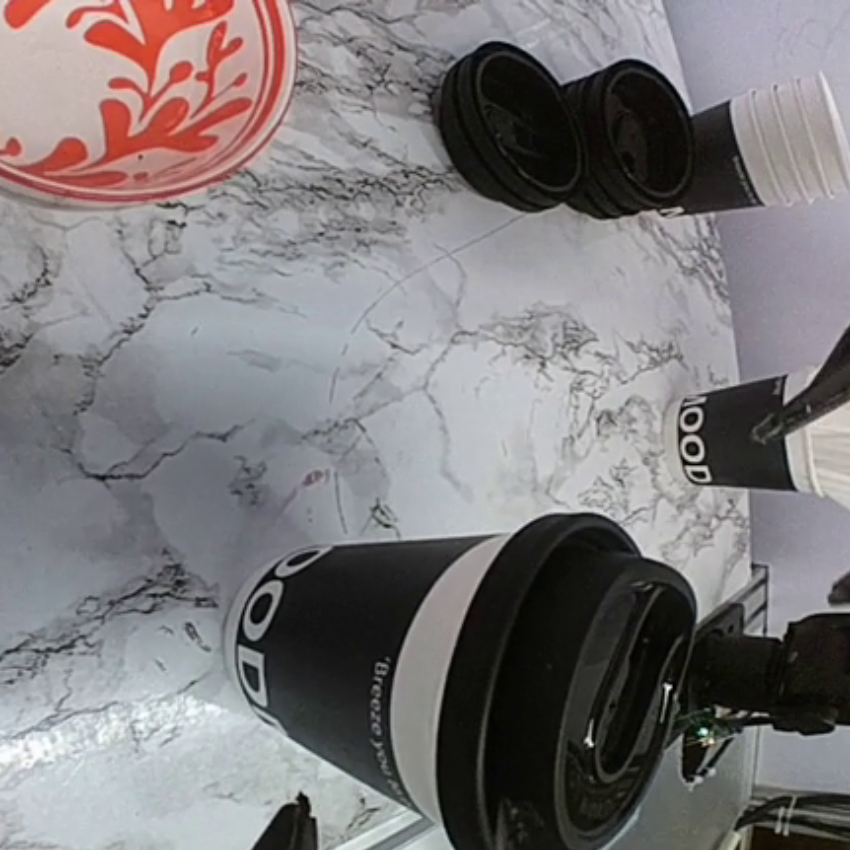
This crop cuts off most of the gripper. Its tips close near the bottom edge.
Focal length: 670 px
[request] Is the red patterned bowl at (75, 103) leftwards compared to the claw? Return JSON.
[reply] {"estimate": true}
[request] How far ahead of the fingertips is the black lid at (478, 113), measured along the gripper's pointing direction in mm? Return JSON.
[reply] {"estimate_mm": 249}
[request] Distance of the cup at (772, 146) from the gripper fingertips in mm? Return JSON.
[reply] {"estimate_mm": 442}
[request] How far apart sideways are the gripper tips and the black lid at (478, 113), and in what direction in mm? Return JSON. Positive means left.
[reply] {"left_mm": -33}
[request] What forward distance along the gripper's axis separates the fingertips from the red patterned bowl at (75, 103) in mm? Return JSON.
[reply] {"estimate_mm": 129}
